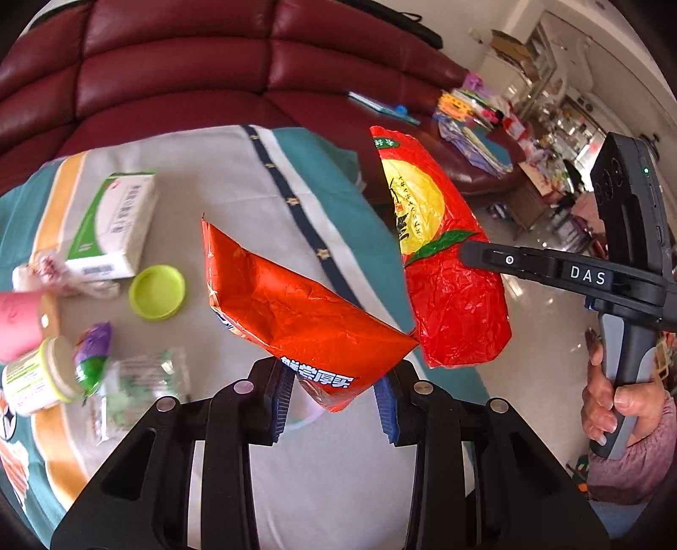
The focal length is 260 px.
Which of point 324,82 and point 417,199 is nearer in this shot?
point 417,199

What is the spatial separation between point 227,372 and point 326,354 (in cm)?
15.5

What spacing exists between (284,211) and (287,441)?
0.26 metres

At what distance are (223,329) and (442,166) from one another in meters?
0.91

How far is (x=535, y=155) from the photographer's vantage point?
134.3 cm

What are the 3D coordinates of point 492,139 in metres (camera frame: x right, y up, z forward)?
(1.057, 0.888, 1.291)

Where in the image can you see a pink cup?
[18,325]

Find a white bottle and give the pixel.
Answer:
(35, 381)

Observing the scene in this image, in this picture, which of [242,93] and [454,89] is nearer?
[242,93]

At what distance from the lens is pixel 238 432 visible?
58 mm

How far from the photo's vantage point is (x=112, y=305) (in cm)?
18.5

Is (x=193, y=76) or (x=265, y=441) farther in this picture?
(x=193, y=76)

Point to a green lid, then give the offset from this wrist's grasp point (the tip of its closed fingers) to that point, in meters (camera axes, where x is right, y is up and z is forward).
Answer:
(158, 290), offset (-0.167, 0.020, 0.081)

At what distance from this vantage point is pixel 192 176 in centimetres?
30.8

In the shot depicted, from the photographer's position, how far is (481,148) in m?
0.97

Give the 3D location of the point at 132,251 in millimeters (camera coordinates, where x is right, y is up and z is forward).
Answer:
(-182, 22, 187)

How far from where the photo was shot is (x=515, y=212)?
1.62 m

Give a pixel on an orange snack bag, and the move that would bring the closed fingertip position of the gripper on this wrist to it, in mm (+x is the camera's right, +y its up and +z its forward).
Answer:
(296, 313), offset (-12, 21, -40)

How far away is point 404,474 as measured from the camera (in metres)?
0.19

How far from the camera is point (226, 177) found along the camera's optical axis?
12.85 inches

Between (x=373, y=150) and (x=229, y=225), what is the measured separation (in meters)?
0.54

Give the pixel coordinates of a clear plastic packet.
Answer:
[139,381]

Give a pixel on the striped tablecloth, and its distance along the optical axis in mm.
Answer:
(236, 177), 331 mm
